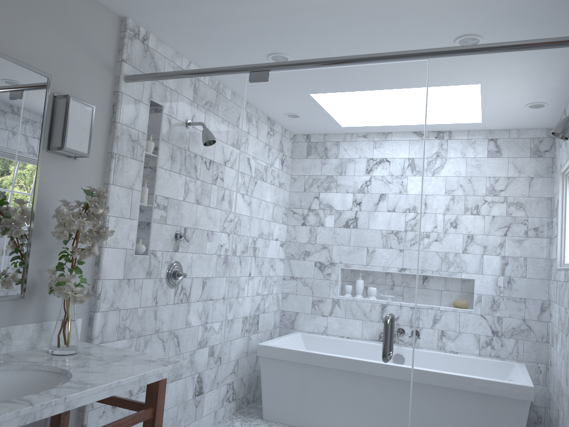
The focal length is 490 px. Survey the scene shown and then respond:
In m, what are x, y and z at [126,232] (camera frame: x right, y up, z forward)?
(-1.75, -0.21, 5.46)

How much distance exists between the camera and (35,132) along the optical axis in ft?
6.93

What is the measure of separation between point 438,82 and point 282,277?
318 cm

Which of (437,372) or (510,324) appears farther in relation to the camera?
(510,324)

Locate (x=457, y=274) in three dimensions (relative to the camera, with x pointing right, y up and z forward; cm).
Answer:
(207, -73, 590)

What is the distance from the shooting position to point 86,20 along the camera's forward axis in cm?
238

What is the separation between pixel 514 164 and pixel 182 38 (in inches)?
203

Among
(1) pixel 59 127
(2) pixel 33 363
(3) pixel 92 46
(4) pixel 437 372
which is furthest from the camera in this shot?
(4) pixel 437 372

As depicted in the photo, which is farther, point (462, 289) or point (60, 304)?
point (462, 289)

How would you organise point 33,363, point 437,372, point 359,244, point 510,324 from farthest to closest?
1. point 359,244
2. point 510,324
3. point 437,372
4. point 33,363

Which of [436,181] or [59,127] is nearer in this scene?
[59,127]

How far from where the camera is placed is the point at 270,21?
2524 mm

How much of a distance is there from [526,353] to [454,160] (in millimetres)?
2603

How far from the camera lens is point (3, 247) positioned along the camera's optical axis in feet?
6.53

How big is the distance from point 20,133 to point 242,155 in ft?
15.1

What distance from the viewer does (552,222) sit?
607 cm

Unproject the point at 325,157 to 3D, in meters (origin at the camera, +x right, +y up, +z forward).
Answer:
(0.60, 0.81, 7.14)

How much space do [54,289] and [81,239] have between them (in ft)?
0.78

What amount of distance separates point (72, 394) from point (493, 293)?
206 inches

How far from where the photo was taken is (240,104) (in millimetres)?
6932

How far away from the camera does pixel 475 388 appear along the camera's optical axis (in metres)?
4.64

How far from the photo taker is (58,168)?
226 cm

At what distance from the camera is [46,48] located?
2.18 m
